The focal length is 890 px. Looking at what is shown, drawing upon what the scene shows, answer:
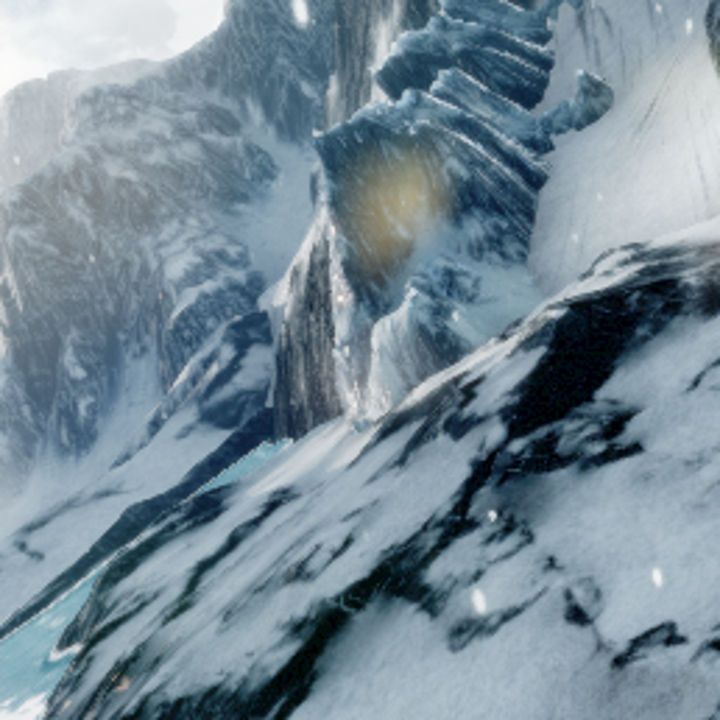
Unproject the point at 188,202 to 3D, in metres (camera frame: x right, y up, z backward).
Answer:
(-12.19, 11.95, -68.58)

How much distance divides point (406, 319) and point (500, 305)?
7.71 feet

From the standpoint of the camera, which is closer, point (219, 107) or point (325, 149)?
point (325, 149)

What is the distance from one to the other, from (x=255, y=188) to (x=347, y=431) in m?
47.8

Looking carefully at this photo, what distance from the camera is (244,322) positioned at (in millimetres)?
50153

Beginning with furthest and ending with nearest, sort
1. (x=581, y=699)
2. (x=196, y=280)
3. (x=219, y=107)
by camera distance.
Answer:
1. (x=219, y=107)
2. (x=196, y=280)
3. (x=581, y=699)

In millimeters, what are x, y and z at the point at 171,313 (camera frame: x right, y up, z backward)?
(-11199, 3309, -59380)

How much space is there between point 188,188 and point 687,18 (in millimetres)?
49852

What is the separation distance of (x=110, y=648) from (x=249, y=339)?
30.8 meters

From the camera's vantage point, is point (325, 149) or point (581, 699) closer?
point (581, 699)

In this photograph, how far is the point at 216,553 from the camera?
67.5 ft

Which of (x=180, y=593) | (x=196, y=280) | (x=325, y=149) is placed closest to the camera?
(x=180, y=593)

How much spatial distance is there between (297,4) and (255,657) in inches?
2789

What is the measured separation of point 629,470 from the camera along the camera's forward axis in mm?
9081

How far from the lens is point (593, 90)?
26.4 meters

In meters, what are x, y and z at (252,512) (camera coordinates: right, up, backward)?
(-2.19, -3.20, -21.77)

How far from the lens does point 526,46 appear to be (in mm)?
32111

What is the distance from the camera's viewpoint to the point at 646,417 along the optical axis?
9.83 meters

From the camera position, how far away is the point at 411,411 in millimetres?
16790

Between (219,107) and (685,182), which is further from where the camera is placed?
(219,107)

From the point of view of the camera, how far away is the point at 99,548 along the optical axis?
3495 cm

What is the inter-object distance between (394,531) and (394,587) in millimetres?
1072

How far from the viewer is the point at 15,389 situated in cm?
6998
